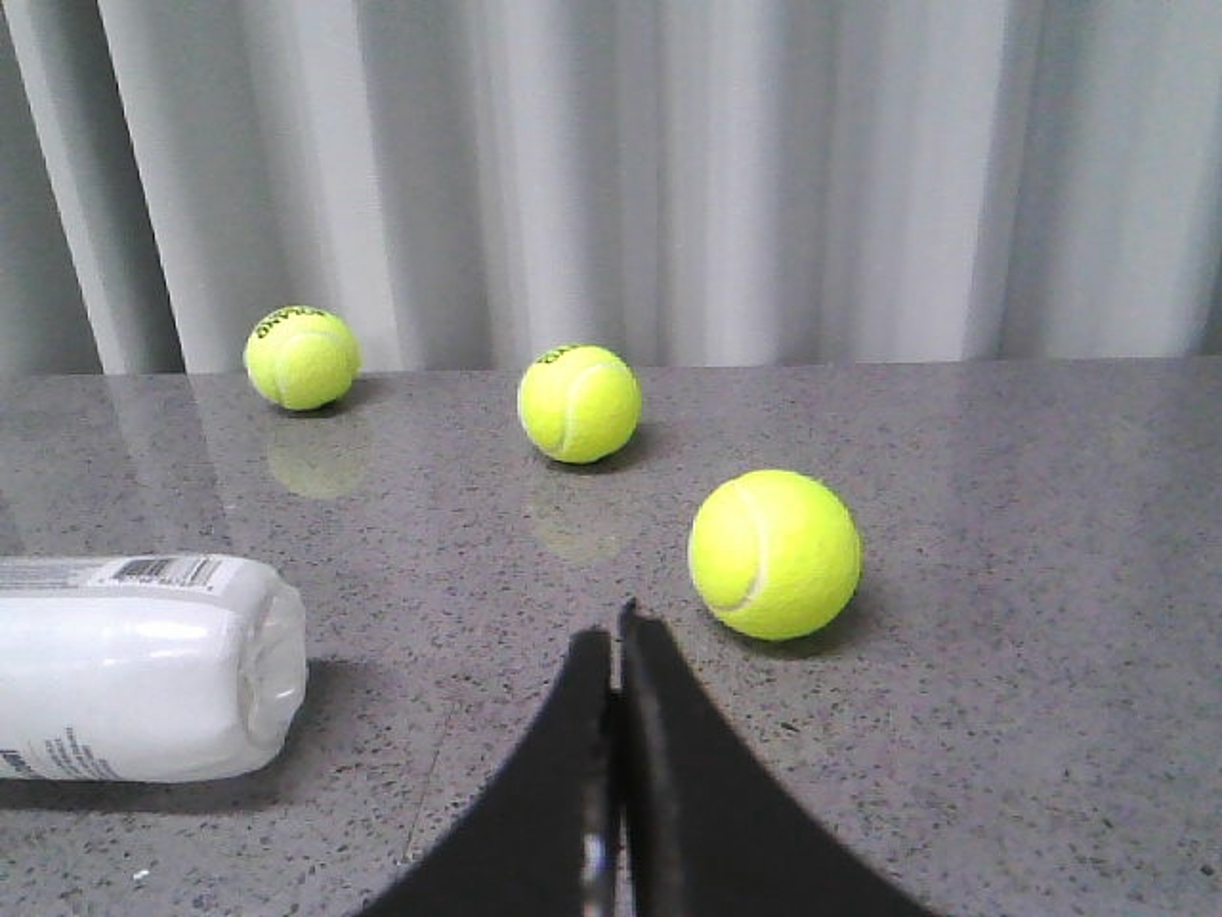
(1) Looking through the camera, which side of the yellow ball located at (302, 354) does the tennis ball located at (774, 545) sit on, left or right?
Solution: right
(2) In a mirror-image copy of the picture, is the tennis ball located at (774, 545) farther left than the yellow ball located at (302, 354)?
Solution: yes
